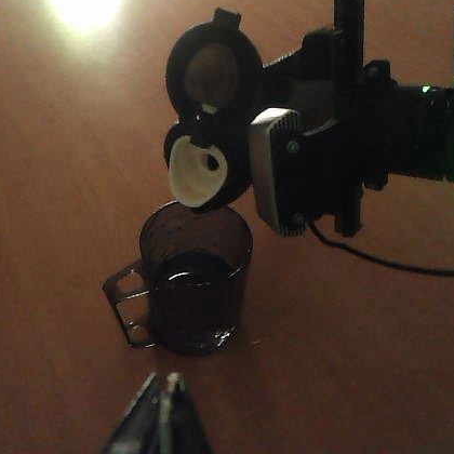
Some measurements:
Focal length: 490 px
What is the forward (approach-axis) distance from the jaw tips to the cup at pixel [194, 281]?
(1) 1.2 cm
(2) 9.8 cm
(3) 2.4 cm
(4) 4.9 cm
2
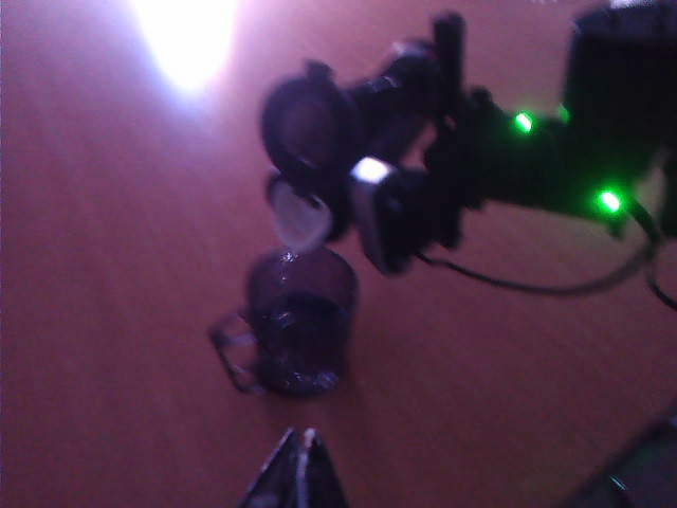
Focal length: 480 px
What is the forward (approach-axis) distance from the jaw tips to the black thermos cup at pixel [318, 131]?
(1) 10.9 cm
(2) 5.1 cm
1
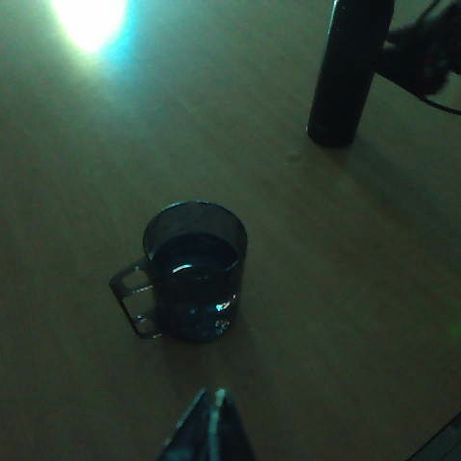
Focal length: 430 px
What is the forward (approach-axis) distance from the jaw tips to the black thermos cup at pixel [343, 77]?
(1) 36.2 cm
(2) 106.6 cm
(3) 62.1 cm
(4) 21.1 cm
1
